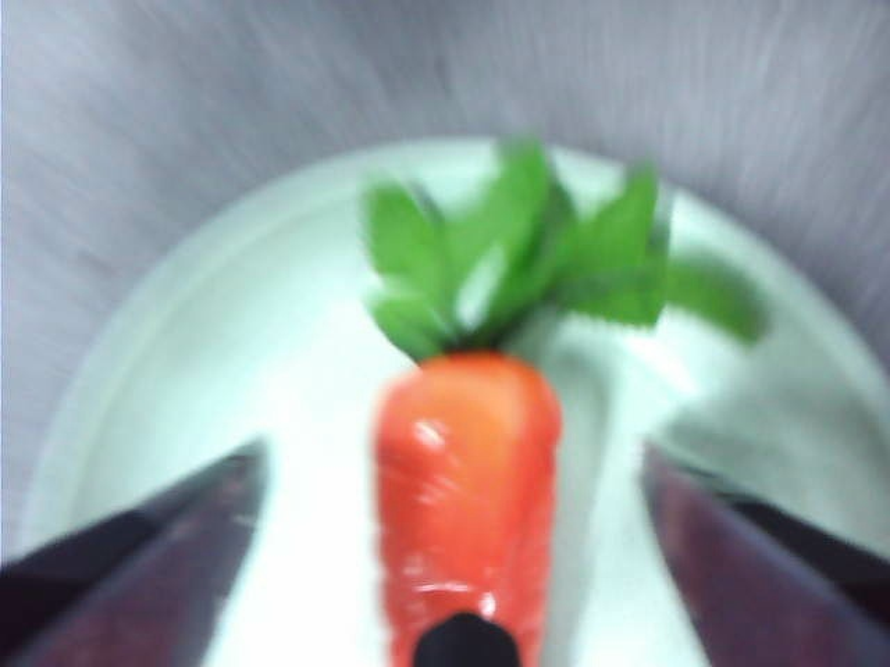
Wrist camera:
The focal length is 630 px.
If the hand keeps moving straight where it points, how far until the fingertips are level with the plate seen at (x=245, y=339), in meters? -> Approx. 0.052 m.
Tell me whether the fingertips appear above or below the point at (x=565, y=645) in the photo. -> The fingertips appear above the point at (x=565, y=645) in the photo.
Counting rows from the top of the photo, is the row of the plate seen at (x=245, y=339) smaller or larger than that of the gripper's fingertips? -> The row number is smaller for the plate seen at (x=245, y=339).
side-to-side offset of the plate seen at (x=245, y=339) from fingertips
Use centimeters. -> Best guess: 6.0 cm left.
